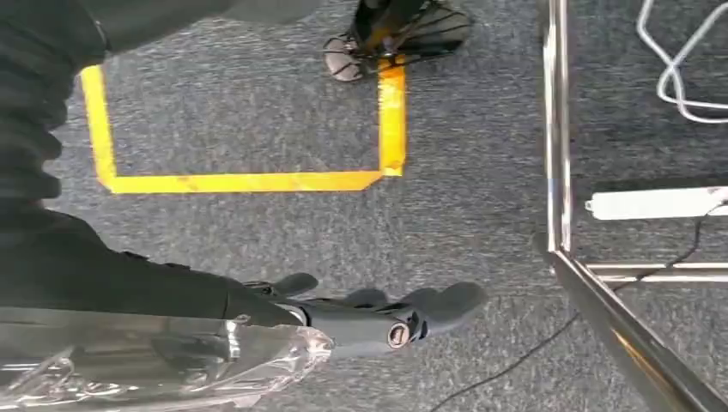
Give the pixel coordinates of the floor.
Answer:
[284, 112]

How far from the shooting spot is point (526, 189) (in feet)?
1.302
